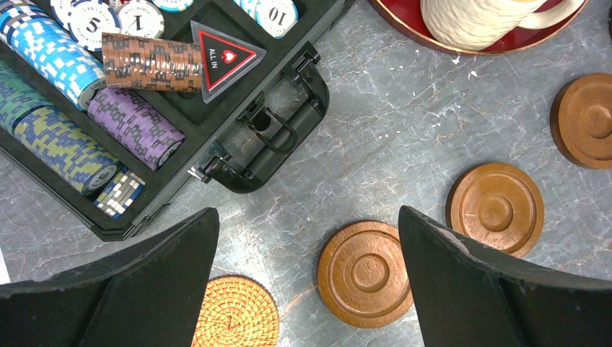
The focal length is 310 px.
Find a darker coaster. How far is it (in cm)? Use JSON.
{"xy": [581, 112], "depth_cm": 35.1}
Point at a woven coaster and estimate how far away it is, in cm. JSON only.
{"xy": [239, 312], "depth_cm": 30.9}
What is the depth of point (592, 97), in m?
0.353
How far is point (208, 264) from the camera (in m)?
0.133
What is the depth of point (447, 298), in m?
0.096
